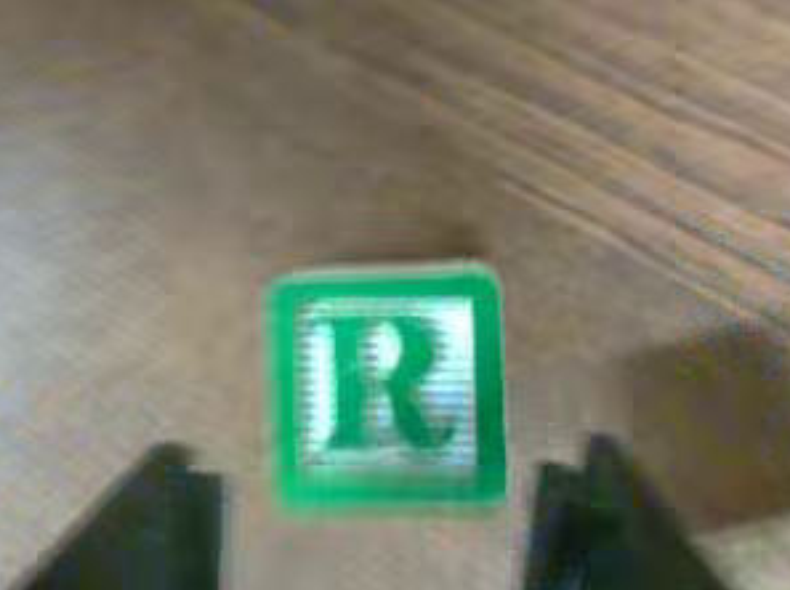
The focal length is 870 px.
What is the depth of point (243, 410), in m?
0.14
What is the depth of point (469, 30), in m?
0.14
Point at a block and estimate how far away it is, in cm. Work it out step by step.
Pixel: (384, 333)
Opposite edges: (382, 266), (391, 505)
Apparent span = sqrt((391 - 382)**2 + (505 - 266)**2) = 239 px
Physical span ~ 3.1 cm
Distance = focal length * physical span / apparent span = 870 * 3.1 / 239 = 11.3 cm
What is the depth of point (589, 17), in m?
0.14
